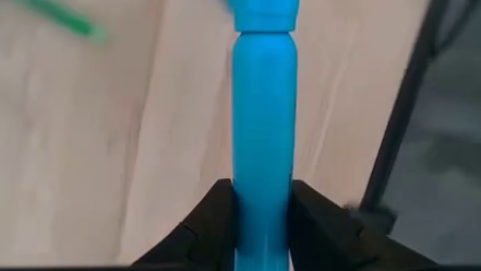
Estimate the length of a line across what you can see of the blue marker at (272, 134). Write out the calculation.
Actual size ≈ 1.6 cm
Opposite edges: (232, 134), (295, 134)
Size in pixels = 295 − 232 = 63 px
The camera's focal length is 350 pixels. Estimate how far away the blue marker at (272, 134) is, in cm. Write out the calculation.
Distance = focal length × actual size / size in pixels = 350 × 1.6 / 63 = 8.9 cm
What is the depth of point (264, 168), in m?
0.091
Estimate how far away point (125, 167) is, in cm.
23.7
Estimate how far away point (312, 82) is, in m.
0.263
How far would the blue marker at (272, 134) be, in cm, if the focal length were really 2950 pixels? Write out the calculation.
Distance = focal length × actual size / size in pixels = 2950 × 1.6 / 63 = 74.9 cm
